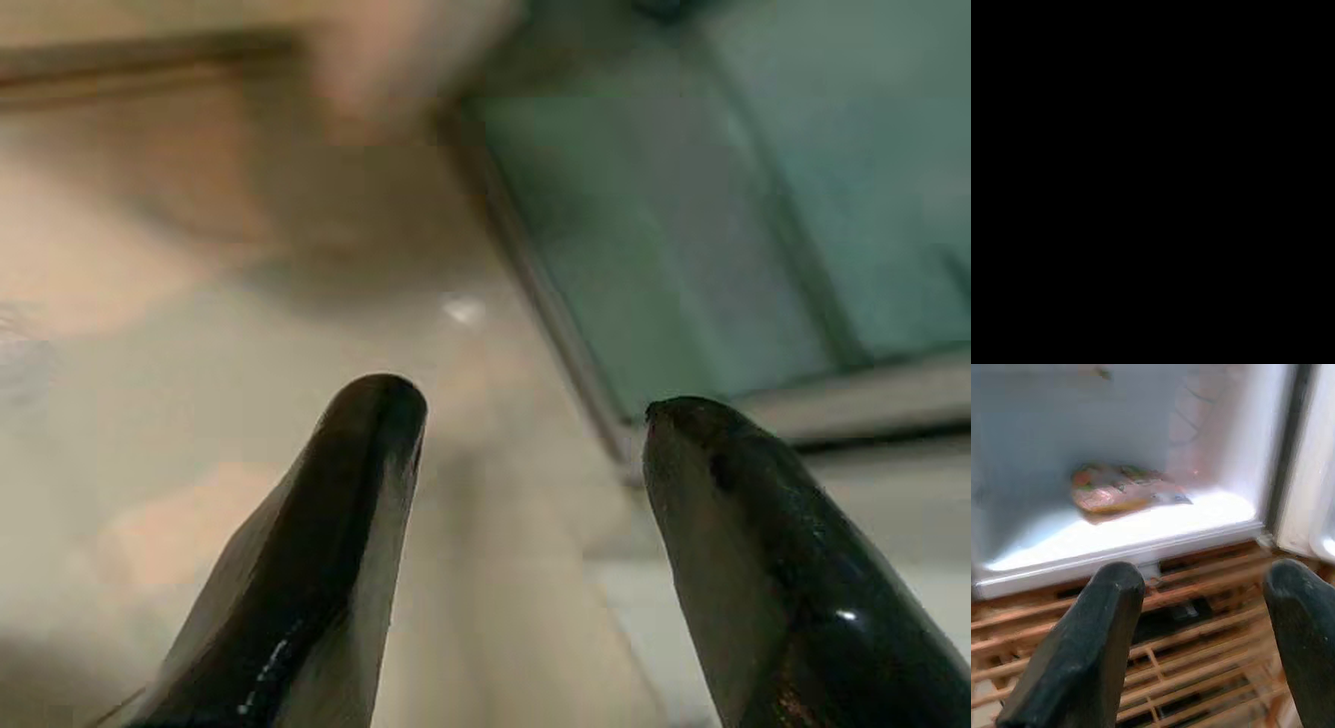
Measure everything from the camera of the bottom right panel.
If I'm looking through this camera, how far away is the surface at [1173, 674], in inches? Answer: About 21.1 in from the camera.
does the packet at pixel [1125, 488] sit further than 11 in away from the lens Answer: Yes.
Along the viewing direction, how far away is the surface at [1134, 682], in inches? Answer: Depth: 19.4 in.
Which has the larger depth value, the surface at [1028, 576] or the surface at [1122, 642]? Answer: The surface at [1028, 576] is farther.
